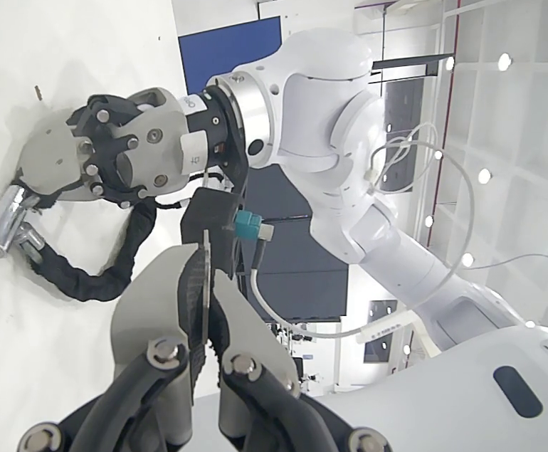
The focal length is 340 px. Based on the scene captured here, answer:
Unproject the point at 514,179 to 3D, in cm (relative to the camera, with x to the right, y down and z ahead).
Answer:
(397.1, -75.5, 647.7)

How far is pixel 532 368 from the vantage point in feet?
1.295

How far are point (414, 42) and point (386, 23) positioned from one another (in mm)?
690

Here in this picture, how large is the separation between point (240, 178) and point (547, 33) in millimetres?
7207

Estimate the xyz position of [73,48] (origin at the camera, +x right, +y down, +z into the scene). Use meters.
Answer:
(-0.186, -0.170, 0.308)

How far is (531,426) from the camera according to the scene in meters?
0.347

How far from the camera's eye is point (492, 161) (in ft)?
22.812

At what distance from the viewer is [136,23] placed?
483 millimetres

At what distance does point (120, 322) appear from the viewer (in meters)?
0.090

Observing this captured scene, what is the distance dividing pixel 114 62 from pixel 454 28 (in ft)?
28.897

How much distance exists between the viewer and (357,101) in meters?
0.302

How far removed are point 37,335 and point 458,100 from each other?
865.9cm

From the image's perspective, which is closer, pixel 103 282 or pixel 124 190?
pixel 124 190

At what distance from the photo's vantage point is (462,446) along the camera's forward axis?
14.06 inches

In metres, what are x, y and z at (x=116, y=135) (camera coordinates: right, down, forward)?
(-0.106, -0.062, 0.224)

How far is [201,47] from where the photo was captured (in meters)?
1.175

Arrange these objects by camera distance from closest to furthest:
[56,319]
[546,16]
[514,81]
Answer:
[56,319]
[546,16]
[514,81]

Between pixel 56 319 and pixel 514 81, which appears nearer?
pixel 56 319

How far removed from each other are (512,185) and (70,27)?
7.520 m

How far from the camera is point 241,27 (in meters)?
1.162

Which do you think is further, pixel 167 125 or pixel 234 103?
pixel 234 103

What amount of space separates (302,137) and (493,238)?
7718 mm

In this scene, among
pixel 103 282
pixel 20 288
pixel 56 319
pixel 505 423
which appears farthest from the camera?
pixel 505 423
